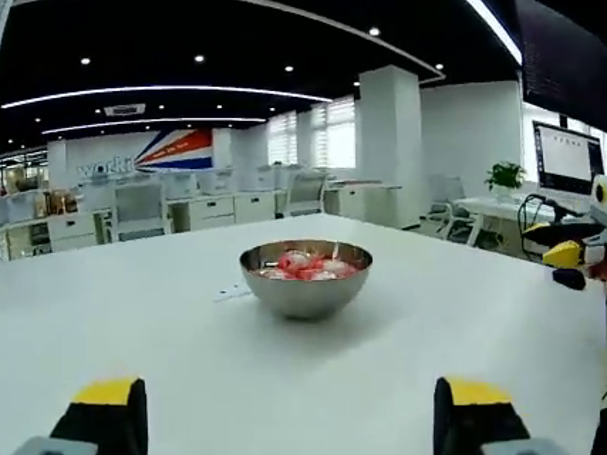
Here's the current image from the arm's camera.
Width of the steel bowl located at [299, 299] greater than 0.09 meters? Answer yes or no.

yes

